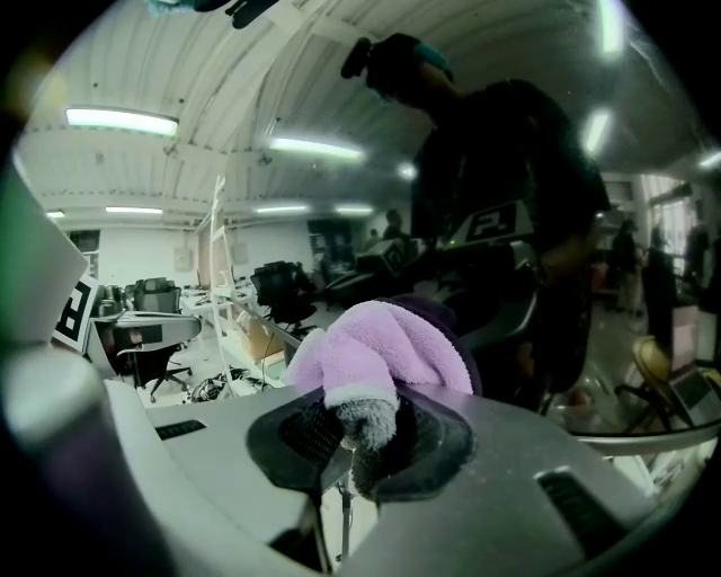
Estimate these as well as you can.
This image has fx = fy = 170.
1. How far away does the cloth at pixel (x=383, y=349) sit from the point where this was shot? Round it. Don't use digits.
three inches
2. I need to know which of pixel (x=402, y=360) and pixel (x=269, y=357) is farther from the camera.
pixel (x=269, y=357)
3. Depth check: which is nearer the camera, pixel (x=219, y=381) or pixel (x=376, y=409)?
pixel (x=376, y=409)
